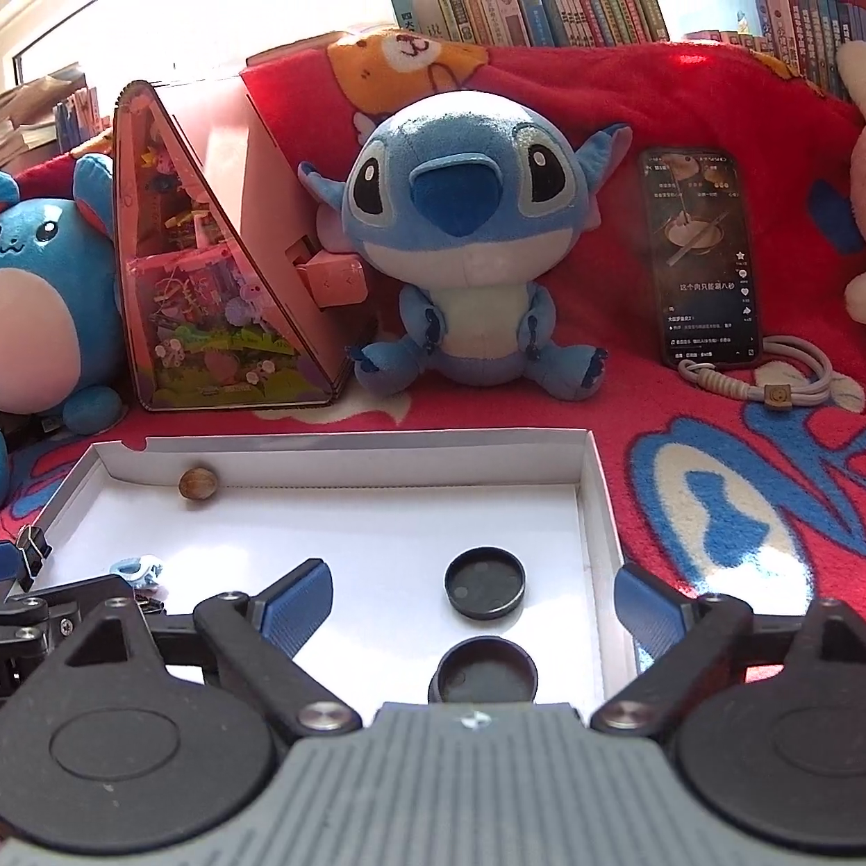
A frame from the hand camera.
the black round cap width, estimated:
3 centimeters
sensor-to-red blanket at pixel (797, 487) distance:
24 centimeters
